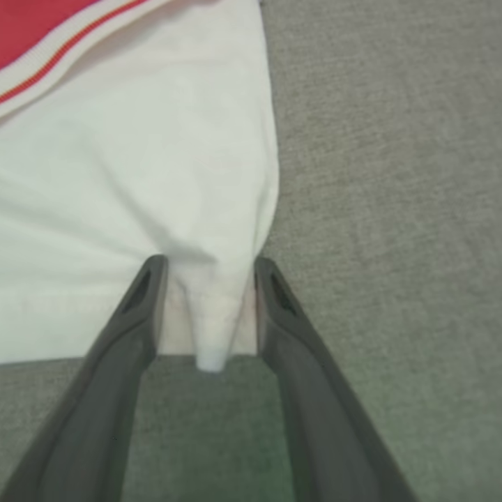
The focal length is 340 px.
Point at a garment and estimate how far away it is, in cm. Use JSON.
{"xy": [11, 206], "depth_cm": 10.4}
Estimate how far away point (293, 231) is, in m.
0.099
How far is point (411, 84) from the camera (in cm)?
10.9
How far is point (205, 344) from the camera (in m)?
0.095
